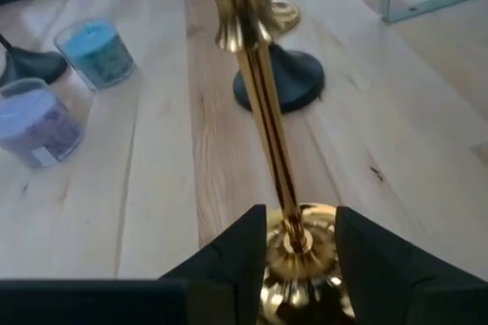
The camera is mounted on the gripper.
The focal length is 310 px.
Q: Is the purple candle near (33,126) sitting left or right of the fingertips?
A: left
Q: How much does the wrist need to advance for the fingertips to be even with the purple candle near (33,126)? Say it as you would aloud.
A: one hundred three millimetres
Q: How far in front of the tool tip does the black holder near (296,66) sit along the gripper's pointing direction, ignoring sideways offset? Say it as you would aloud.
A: one hundred thirty-six millimetres
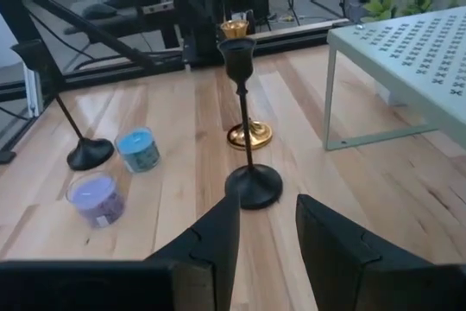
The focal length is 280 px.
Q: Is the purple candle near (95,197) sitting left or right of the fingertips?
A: left
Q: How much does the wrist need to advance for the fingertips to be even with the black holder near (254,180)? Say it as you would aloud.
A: one hundred ninety-four millimetres
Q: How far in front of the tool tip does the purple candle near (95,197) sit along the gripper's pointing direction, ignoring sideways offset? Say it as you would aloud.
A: one hundred seventy-four millimetres
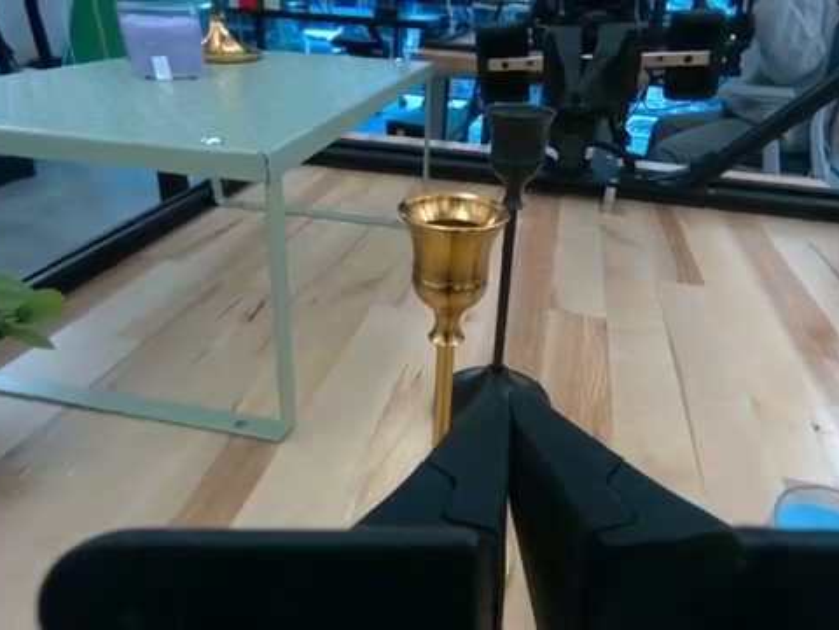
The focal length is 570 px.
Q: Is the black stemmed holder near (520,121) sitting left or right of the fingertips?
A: right
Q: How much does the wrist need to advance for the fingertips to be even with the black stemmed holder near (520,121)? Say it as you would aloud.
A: one hundred sixty-nine millimetres
